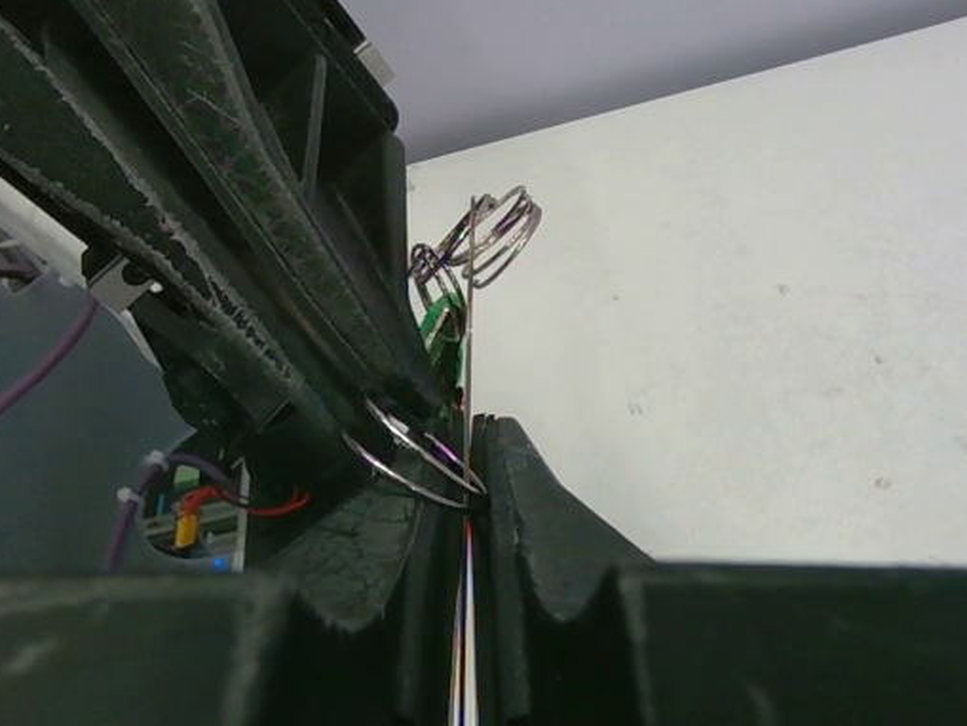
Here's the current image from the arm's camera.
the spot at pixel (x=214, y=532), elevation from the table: 0 millimetres
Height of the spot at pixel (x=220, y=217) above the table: 305 millimetres
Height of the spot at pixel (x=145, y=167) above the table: 312 millimetres
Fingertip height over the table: 252 millimetres
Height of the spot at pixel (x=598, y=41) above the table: 47 millimetres
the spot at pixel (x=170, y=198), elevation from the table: 309 millimetres
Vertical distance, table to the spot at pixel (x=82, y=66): 322 millimetres
